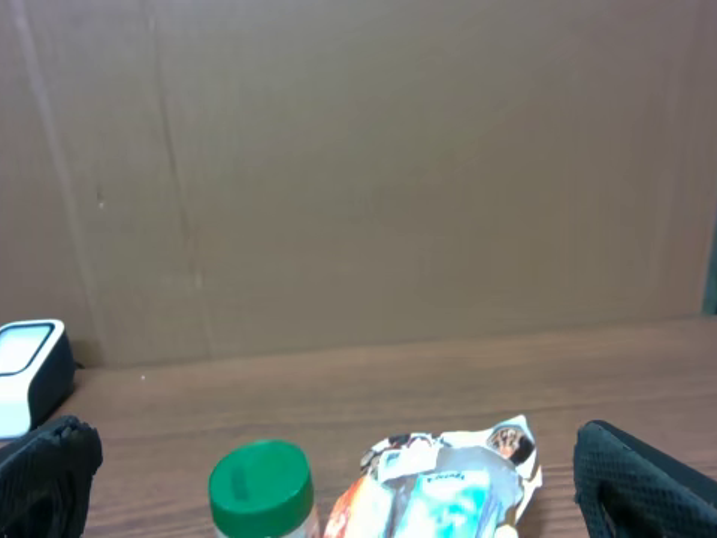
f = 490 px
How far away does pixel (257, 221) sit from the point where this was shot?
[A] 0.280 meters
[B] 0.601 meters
B
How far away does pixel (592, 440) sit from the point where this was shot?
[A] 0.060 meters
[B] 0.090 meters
B
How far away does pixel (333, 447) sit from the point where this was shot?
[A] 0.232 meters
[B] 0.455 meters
B
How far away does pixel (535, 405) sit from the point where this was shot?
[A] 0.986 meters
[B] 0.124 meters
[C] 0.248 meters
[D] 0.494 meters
D
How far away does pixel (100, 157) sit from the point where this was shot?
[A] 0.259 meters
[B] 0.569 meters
B
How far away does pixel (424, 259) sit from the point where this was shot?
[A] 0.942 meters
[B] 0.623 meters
B
